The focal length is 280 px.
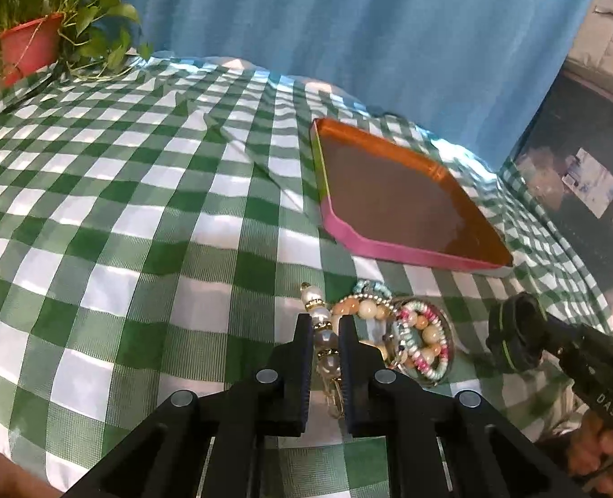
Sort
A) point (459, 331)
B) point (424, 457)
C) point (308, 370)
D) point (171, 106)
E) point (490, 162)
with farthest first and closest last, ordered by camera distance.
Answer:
point (490, 162)
point (171, 106)
point (459, 331)
point (308, 370)
point (424, 457)

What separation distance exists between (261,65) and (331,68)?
0.156 m

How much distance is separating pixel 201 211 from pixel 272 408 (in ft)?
0.503

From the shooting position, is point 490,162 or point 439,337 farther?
point 490,162

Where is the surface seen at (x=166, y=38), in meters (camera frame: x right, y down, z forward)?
(-0.297, -0.429, 0.393)

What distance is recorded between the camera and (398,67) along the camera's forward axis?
455 mm

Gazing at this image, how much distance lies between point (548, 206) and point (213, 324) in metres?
0.785

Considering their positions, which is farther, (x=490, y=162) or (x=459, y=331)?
(x=490, y=162)

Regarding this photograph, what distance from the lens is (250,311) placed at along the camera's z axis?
0.149m

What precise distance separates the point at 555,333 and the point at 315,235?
19.5cm

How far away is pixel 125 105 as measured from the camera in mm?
269

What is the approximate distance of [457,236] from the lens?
30.4 centimetres

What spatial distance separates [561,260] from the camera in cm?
42.4

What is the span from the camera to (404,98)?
0.508 metres

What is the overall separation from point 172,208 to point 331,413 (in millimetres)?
167

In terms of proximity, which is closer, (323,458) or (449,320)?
(323,458)

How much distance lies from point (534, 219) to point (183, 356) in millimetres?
756

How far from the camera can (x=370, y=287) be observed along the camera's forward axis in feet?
0.632

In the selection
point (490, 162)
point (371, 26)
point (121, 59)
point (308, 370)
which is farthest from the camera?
point (490, 162)

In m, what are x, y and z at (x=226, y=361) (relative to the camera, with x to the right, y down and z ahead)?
(-0.040, 0.055, 0.126)

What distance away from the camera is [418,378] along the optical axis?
147mm

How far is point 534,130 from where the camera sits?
54.8 cm

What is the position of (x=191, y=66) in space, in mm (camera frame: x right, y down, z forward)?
(-246, -379, 450)
